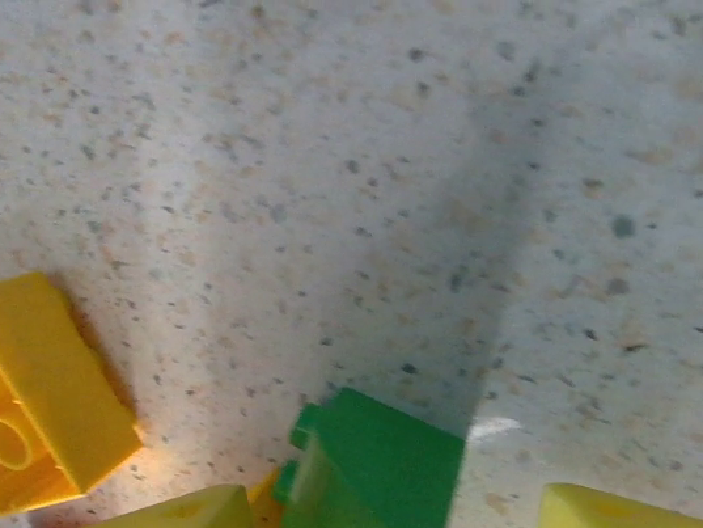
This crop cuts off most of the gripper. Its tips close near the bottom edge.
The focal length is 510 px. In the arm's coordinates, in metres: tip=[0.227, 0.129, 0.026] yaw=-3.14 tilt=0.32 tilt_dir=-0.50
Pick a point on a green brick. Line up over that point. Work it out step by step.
Green brick: at (371, 511)
Where the gripper would land: (393, 510)
Offset right in the picture ≈ 0.000 m
Offset up in the picture ≈ 0.009 m
Picture right, in the arm's axes = (cos(yaw), sin(yaw)) = (cos(-3.14), sin(-3.14)) = (-1.000, -0.002)
Picture up, in the arm's axes = (-sin(yaw), cos(yaw)) = (0.002, -1.000)
Move = offset right × picture right + offset up × picture up = 0.000 × (-1.000, -0.002) + 0.009 × (0.002, -1.000) = (0.000, -0.009) m
Goal = tip + move = (0.227, 0.129) + (0.000, -0.009) = (0.227, 0.120) m
Distance to move = √(0.000² + (-0.009)²) = 0.009 m
Lined up already (within 0.02 m)? 0.009 < 0.02, so yes
